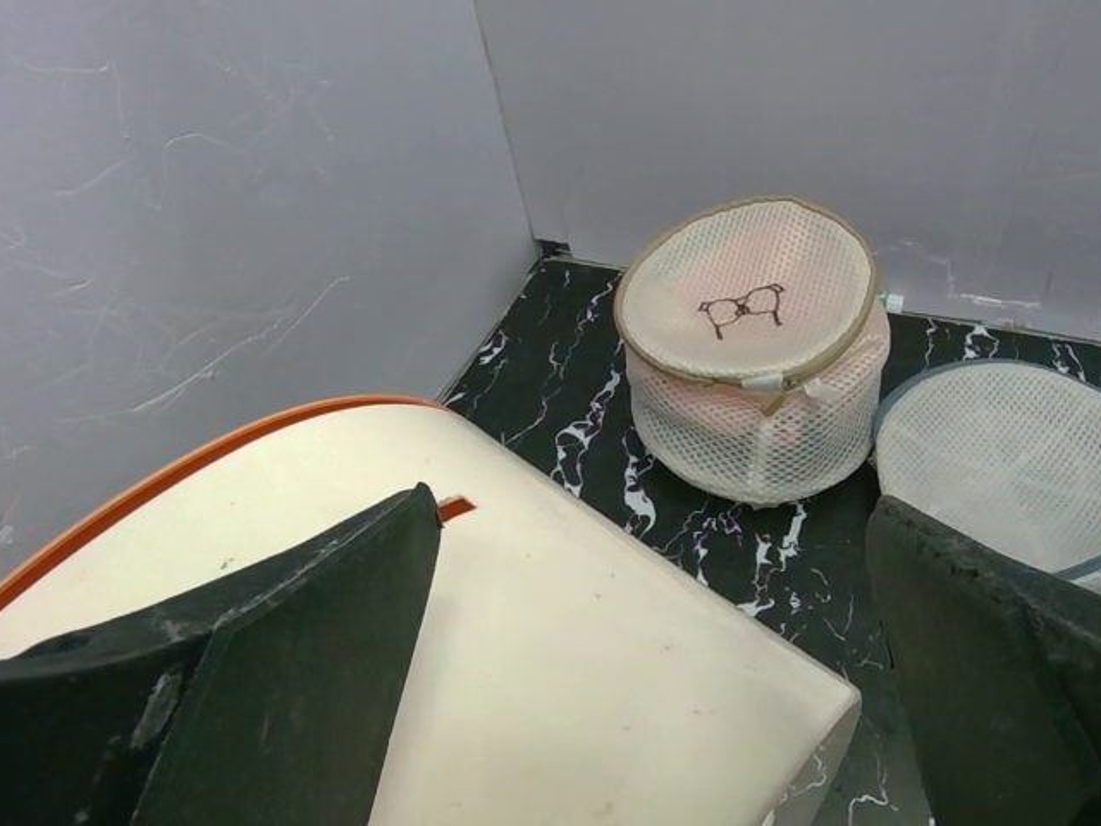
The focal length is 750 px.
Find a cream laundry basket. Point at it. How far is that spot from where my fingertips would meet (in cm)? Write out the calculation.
Where the fingertips would meet: pixel (647, 514), depth: about 14.9 cm
Cream laundry basket: pixel (749, 314), depth: about 47.2 cm
Forward = object depth - fingertip depth = 47.2 - 14.9 = 32.3 cm
Right of the fingertips: about 6.0 cm
Down from the fingertips: about -8.6 cm
Distance = sqrt(forward^2 + right^2 + down^2) = sqrt(32.3^2 + 6.0^2 + (-8.6)^2) = 34.0 cm
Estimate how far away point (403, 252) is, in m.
0.535
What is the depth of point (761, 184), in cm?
59.1
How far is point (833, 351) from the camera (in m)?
0.428
